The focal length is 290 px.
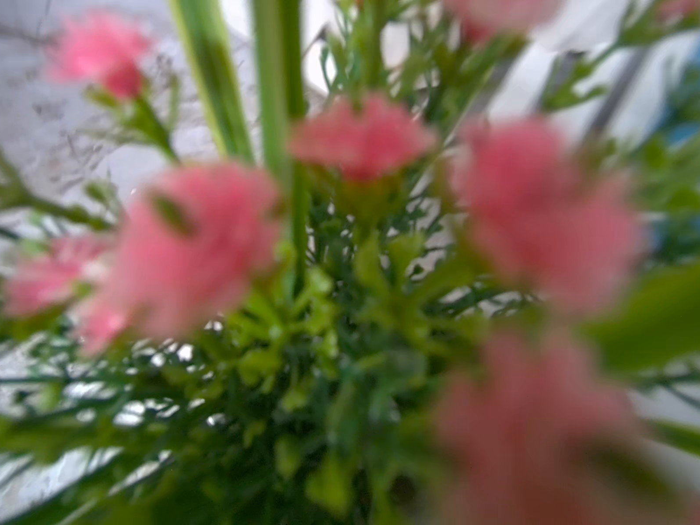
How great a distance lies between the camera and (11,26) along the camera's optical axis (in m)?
0.187

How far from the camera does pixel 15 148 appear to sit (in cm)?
18.0

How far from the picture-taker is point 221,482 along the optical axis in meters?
0.071

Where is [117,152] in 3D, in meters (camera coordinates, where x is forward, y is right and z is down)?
(0.180, -0.142, -0.063)

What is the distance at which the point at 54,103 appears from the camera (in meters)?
0.182

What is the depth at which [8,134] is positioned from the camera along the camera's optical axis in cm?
18.1

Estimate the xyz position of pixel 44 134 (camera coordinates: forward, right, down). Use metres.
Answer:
(0.181, -0.188, -0.074)

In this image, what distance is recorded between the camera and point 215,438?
55 mm

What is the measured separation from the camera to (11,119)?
0.595 ft

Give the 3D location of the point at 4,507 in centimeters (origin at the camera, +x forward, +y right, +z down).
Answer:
(16.2, -18.8, 12.4)

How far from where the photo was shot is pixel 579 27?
14.7 centimetres

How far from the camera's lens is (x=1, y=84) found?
0.602 ft
